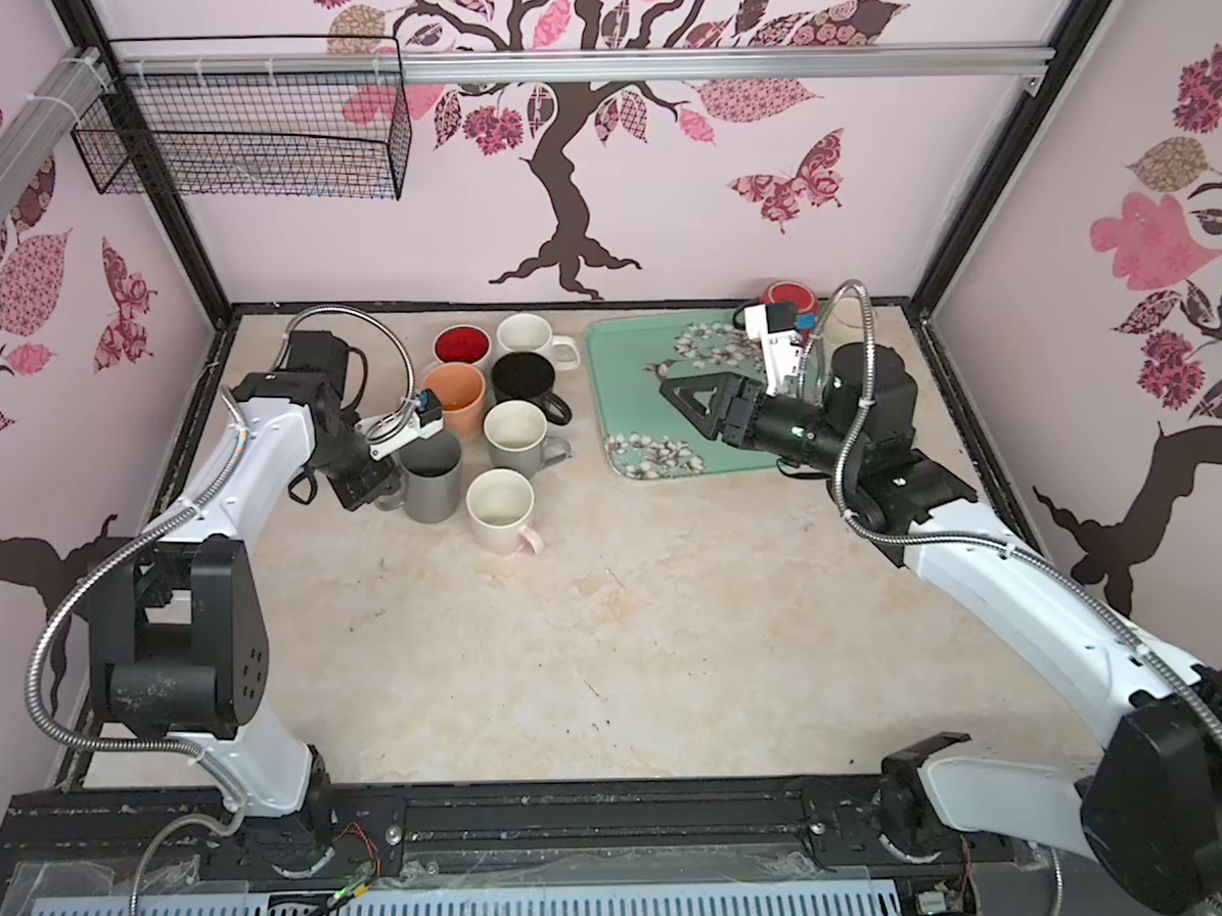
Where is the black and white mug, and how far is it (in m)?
(516, 376), 1.016 m
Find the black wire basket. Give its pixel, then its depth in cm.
(329, 115), 96.1 cm
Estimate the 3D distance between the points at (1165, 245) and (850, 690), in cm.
60.0
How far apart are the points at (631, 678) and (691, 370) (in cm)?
47.7
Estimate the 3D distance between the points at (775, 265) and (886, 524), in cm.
71.1
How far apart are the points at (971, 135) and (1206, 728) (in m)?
0.899
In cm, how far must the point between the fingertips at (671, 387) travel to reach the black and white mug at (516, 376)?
30.1
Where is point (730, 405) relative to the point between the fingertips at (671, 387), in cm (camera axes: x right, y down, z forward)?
4.0, 1.5, -8.3
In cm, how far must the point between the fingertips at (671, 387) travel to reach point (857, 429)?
20.6
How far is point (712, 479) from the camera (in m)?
1.021
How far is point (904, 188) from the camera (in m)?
1.150
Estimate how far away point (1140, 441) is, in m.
0.828
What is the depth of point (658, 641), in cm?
88.5
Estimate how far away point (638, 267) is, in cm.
123.2
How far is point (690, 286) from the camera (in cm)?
125.2
